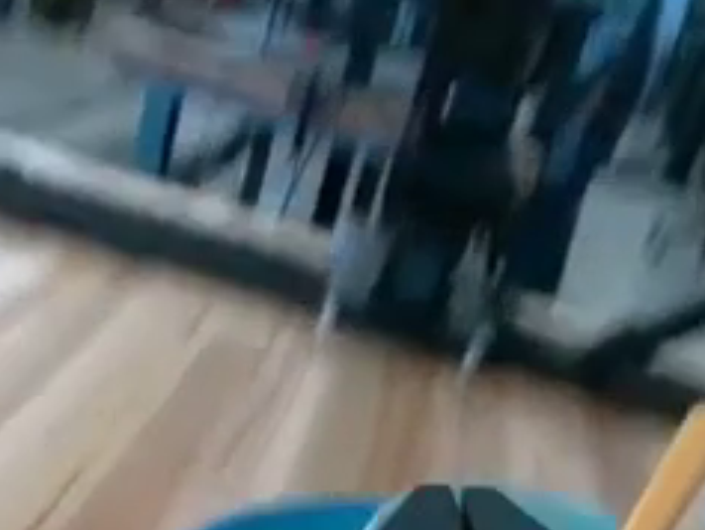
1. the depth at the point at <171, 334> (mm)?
603 mm
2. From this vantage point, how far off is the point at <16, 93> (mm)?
4377 mm
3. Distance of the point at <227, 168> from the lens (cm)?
219.5 cm
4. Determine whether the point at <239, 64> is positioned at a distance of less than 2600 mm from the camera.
Yes
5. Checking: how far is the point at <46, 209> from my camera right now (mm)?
725 mm
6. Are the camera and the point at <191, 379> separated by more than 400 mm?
Yes
